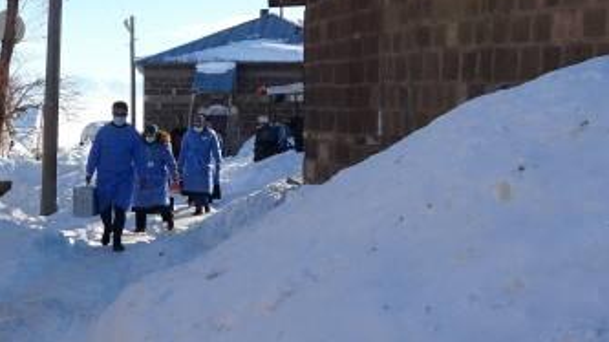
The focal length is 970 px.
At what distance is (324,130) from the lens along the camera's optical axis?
1099 centimetres

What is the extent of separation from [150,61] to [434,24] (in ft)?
68.4

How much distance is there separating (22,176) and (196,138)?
13.8ft

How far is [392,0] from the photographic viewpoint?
9328mm

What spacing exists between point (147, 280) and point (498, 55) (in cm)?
313

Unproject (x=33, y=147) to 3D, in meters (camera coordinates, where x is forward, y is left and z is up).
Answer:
(31.77, 9.04, 0.81)

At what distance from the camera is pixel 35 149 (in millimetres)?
30052

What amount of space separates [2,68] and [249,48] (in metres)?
10.2

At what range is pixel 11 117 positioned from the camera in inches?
935

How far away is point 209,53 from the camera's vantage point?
2846cm

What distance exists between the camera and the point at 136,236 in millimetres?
11604

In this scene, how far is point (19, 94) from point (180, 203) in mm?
10469

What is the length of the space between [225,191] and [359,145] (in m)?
8.95

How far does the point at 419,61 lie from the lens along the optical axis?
8.78 m

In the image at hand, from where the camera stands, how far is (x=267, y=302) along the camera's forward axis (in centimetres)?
491

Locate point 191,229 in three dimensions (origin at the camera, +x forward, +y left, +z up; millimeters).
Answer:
(11271, 1318, -682)

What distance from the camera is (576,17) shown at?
669 cm

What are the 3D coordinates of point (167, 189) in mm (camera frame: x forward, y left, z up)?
(12251, 1736, -231)

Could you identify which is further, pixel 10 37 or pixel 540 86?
pixel 10 37
